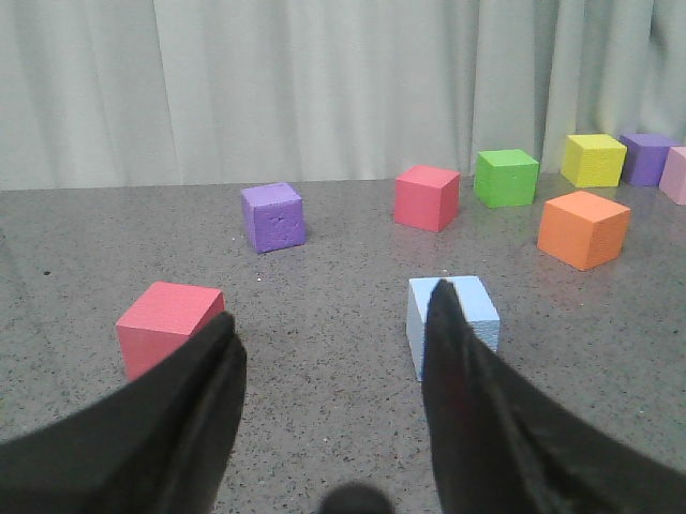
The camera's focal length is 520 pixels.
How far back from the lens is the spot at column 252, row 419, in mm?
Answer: The spot at column 252, row 419 sits about 392 millimetres away.
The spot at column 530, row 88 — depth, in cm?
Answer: 75.5 centimetres.
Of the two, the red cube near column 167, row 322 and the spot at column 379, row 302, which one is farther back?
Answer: The spot at column 379, row 302 is the more distant one.
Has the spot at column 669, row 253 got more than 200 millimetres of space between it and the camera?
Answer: Yes.
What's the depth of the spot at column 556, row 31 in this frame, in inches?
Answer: Estimated at 28.5 inches.
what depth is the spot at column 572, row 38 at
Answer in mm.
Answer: Roughly 724 millimetres from the viewpoint.
